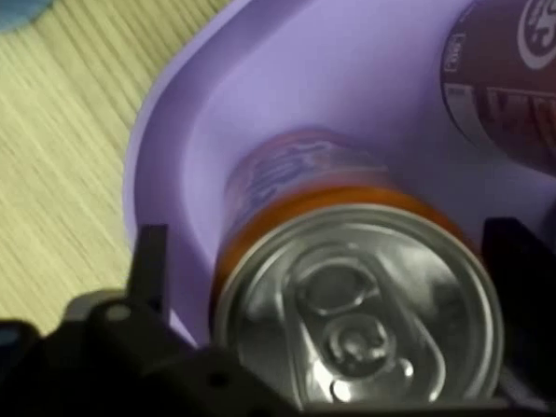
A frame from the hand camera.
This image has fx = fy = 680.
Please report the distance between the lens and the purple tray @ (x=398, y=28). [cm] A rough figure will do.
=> 22 centimeters
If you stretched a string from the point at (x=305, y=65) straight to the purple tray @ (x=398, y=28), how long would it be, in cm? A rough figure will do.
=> 3 centimeters
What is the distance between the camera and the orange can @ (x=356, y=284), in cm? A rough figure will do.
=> 14 centimeters
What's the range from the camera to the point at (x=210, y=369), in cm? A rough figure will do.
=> 9 centimeters
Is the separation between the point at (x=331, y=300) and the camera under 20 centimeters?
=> yes
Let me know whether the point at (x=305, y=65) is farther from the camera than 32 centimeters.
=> no
